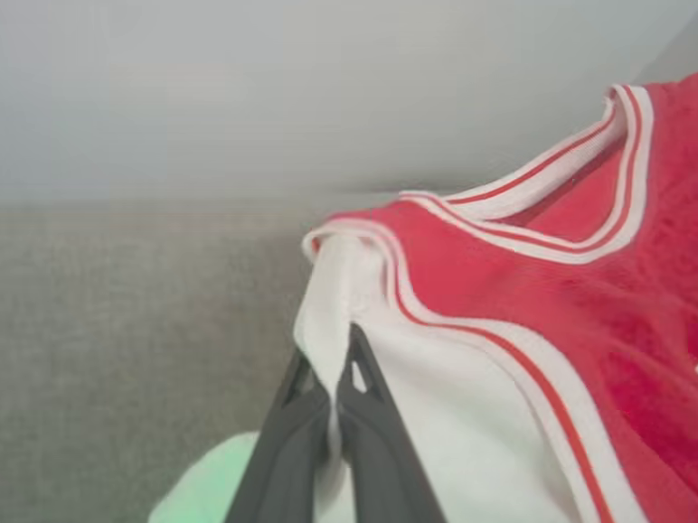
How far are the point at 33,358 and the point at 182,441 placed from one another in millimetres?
68

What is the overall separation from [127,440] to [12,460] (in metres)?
0.039

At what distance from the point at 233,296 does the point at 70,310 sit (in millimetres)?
69

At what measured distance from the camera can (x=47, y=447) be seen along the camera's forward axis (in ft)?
0.508

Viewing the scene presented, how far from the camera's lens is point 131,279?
0.201m

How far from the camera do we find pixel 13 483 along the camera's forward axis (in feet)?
0.480

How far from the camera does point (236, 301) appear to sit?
209mm

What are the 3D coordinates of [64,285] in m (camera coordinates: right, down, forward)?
(-0.126, 0.011, 0.191)

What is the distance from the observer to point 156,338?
0.617 ft

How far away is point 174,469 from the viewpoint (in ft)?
0.528

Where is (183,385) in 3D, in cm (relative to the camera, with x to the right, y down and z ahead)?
(-6.8, 5.0, 17.9)

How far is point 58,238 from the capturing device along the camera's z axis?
204mm

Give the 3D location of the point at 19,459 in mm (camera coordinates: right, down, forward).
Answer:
(-117, 70, 151)

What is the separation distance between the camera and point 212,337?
0.639 ft

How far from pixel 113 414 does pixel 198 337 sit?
0.144ft

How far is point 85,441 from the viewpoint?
0.521ft

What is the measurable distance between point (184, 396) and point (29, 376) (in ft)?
0.195
